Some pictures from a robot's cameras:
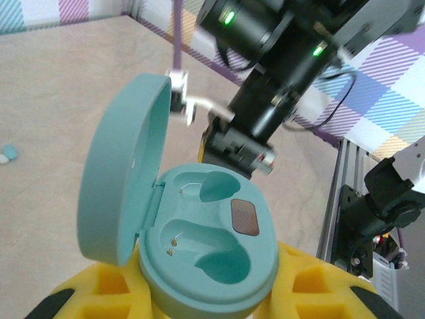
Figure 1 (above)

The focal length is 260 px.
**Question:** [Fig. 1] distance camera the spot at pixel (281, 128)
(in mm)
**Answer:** 642 mm

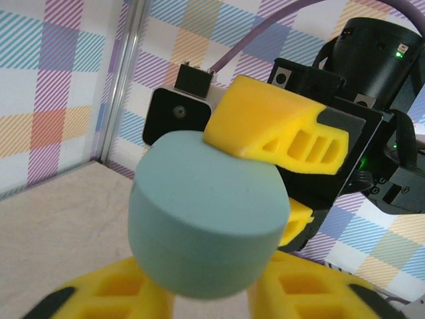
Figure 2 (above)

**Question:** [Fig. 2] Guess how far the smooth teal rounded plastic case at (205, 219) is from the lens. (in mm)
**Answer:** 52 mm

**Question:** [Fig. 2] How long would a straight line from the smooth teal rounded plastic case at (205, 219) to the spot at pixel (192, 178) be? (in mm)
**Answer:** 13 mm

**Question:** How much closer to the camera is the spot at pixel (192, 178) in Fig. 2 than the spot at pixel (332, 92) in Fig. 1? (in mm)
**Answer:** 621 mm

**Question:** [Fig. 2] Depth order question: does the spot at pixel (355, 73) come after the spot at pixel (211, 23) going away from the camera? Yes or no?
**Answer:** no

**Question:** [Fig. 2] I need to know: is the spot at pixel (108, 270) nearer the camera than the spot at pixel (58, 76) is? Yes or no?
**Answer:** yes

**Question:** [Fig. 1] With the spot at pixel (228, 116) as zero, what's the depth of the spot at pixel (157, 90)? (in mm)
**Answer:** -187 mm

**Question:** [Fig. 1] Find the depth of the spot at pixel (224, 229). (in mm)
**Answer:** 75 mm

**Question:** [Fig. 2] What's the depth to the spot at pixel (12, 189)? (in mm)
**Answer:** 556 mm

